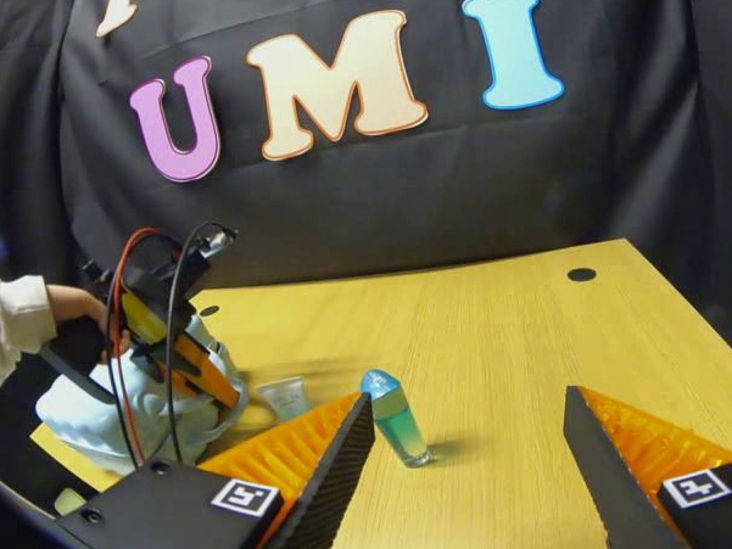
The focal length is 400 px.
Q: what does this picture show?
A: a gripper's two orange and black fingers reach over a wooden table with a blue-green bottle on it, while someone's hand holds another device with cables on the left.
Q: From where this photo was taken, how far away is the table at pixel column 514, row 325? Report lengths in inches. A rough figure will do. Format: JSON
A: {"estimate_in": 23}
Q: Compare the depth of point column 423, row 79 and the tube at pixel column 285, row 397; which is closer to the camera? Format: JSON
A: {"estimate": "tube at pixel column 285, row 397"}
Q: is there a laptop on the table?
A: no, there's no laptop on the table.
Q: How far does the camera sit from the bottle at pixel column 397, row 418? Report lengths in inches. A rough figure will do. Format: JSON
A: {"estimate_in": 13}
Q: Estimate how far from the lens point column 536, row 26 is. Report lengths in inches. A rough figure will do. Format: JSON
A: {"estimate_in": 25}
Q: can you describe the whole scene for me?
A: a light wooden table stands in front of a black cloth backdrop with big colorful letters on it. a bottle of blue-green liquid and a small pale tube are on the table, next to a pale blue bag-like item on the left. a hand holds a device with orange parts and cables over that item, and two gripper fingers come in from the bottom of the view.
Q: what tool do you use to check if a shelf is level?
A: a spirit level
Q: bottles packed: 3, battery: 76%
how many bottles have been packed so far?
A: 3 bottles have been packed so far.
